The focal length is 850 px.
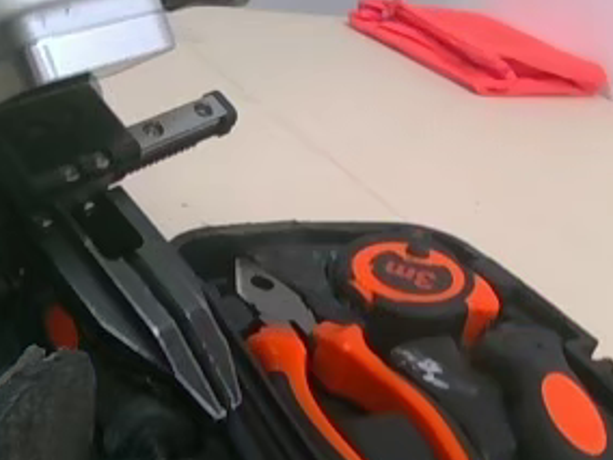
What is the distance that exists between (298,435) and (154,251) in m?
0.07

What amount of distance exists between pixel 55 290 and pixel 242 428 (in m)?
0.06

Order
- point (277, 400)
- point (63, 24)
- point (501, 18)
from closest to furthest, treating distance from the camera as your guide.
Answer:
1. point (63, 24)
2. point (277, 400)
3. point (501, 18)

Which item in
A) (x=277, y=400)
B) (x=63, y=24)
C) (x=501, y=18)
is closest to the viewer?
(x=63, y=24)

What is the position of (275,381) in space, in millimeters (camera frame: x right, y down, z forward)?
(-9, 44, 250)

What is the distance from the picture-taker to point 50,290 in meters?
0.24

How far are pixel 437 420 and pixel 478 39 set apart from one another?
61.2 centimetres

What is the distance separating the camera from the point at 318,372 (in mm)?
296

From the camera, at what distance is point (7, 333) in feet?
0.86

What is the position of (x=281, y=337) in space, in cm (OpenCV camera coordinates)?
(-0.9, 3.6, 28.8)

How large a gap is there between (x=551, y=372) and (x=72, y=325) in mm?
170

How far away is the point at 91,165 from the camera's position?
22.8 cm

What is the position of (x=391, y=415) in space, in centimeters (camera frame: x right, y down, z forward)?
(2.8, 6.1, 27.9)

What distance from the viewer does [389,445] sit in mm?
260

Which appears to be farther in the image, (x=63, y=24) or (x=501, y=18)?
(x=501, y=18)

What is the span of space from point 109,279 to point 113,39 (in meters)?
0.07

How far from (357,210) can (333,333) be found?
0.20 m

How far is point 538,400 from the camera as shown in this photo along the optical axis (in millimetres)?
286

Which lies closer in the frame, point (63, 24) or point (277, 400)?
point (63, 24)

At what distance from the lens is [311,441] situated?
23.1cm

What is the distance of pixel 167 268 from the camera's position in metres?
0.24

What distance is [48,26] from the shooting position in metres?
0.18
